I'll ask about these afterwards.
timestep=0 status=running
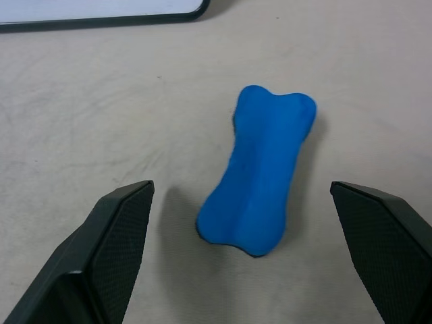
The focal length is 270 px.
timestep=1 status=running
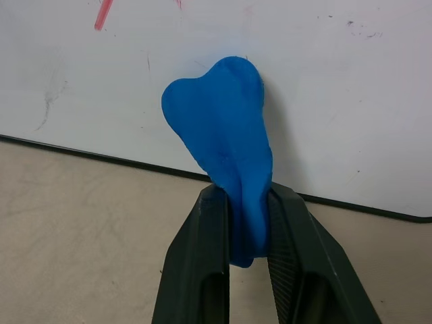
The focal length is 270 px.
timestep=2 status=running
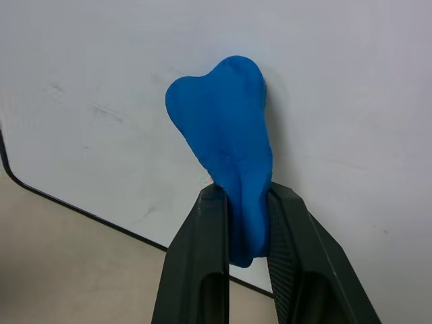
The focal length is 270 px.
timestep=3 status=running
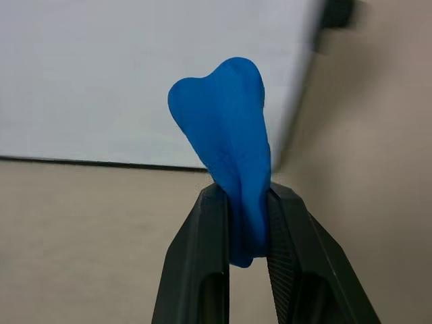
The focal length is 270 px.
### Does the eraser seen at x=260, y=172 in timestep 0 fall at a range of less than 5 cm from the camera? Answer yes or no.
no

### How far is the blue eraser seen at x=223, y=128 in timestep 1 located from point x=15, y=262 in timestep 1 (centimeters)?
about 12.5 cm

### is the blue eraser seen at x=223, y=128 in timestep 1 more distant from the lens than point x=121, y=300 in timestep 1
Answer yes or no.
no

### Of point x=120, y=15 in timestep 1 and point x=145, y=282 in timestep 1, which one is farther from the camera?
point x=145, y=282 in timestep 1

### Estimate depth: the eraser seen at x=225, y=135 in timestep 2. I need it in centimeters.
about 9.2 cm

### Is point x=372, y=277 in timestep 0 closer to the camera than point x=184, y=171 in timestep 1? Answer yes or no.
yes

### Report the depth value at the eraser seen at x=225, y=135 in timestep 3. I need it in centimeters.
about 9.0 cm

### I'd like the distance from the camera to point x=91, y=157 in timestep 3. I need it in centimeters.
about 21.1 cm

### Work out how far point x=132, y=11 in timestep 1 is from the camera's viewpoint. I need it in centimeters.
about 9.4 cm

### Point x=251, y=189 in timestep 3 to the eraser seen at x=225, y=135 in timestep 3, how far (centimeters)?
about 2.1 cm

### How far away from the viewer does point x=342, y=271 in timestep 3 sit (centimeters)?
about 6.0 cm

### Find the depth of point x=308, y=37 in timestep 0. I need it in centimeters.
about 15.9 cm

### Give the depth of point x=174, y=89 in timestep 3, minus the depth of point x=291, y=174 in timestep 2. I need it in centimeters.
-2.6 cm

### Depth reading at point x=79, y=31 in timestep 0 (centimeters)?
about 15.3 cm

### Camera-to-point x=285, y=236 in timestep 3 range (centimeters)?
about 6.6 cm

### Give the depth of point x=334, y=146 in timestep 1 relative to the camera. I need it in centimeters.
about 11.5 cm

